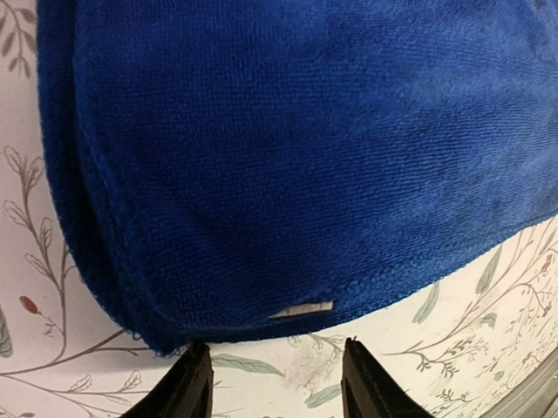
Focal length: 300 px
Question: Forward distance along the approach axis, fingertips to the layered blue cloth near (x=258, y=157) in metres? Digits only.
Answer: 0.005

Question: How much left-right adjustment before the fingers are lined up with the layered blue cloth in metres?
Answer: left by 0.005

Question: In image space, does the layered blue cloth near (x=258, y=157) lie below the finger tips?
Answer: no

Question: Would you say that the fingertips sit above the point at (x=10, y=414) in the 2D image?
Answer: yes

